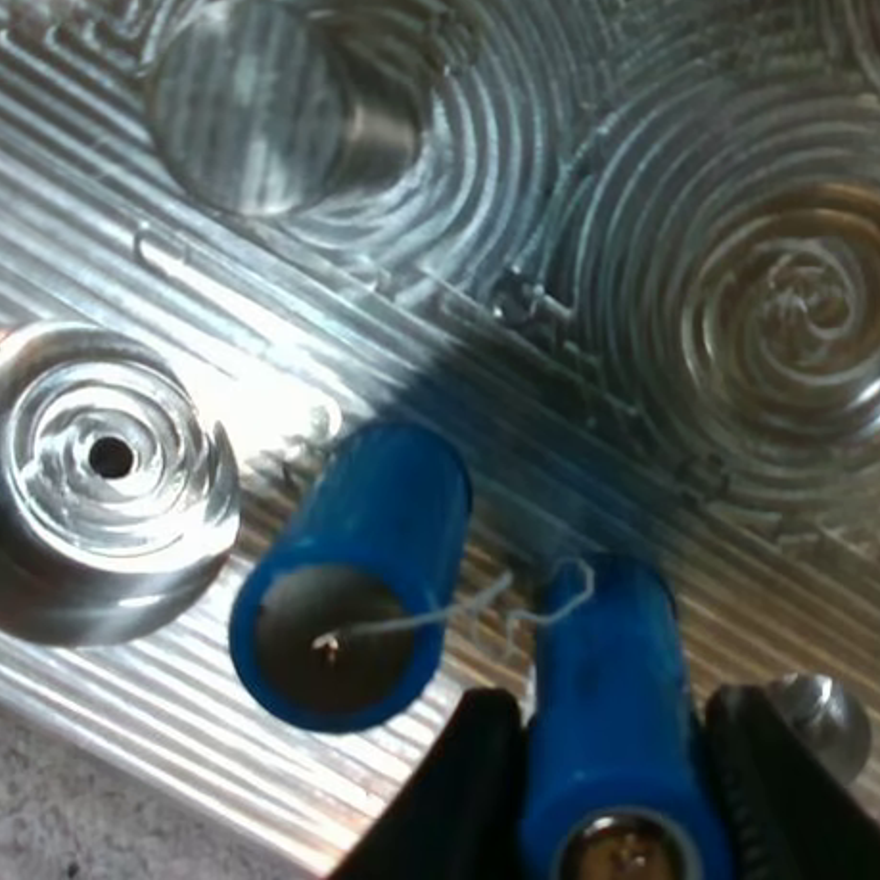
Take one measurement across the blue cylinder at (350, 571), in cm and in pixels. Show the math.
Real size ≈ 1.8 cm
Edges: (288, 527), (443, 637)
Size in pixels = √((443 − 288)² + (637 − 527)²) = 190 px
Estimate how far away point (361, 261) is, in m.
0.141
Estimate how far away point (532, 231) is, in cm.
14.0
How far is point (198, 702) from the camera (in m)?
0.152
